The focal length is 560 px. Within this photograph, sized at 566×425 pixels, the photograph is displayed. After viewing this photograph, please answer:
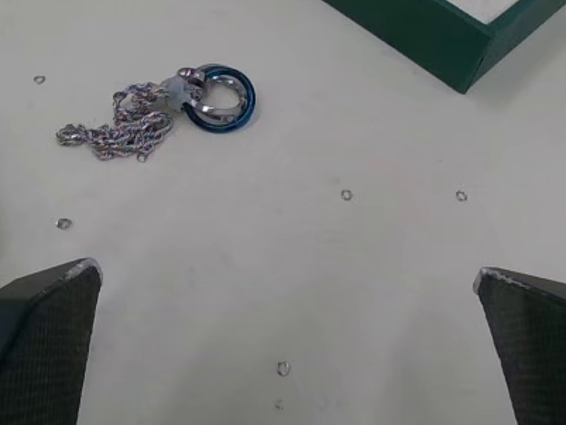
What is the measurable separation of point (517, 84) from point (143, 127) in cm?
11.9

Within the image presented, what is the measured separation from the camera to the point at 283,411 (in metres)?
0.121

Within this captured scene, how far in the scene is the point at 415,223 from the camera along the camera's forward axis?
151 millimetres

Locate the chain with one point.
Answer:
[161, 116]

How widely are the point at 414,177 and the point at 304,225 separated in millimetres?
36

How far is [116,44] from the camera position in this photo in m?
0.177

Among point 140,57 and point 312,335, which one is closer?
point 312,335

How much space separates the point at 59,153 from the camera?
0.503 ft

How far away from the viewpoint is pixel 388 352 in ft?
0.426

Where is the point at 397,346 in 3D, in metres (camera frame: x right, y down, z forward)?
(0.027, 0.032, 0.131)

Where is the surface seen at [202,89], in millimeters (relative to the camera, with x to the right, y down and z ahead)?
(-24, -36, 165)

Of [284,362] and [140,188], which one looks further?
[140,188]

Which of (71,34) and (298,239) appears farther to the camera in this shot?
(71,34)

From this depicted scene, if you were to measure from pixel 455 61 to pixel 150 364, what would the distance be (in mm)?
126

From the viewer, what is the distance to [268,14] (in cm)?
19.2

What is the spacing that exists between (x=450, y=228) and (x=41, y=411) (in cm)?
11.4

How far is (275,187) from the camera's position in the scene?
15.3 cm

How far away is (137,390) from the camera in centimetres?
12.0
